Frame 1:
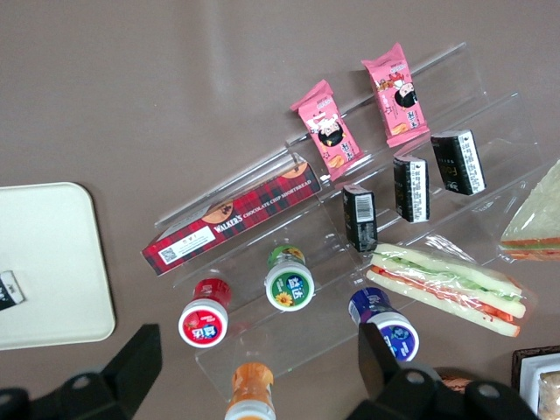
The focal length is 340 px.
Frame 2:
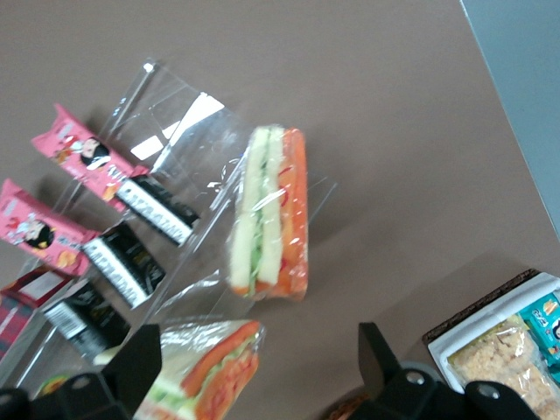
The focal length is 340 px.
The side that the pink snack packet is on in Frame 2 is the left.
